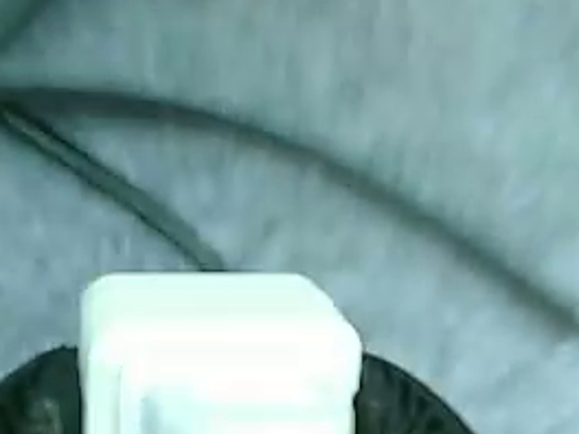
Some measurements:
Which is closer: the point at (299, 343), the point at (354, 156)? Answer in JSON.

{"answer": "point at (299, 343)"}

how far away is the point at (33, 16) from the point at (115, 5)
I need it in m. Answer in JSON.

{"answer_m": 0.012}

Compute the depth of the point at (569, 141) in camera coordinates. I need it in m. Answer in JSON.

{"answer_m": 0.152}

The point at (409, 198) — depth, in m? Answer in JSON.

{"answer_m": 0.155}

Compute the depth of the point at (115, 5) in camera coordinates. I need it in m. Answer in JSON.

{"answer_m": 0.145}

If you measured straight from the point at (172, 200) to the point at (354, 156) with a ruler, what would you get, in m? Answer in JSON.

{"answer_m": 0.029}

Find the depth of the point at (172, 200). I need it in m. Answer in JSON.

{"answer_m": 0.155}

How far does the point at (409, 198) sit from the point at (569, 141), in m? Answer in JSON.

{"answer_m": 0.025}

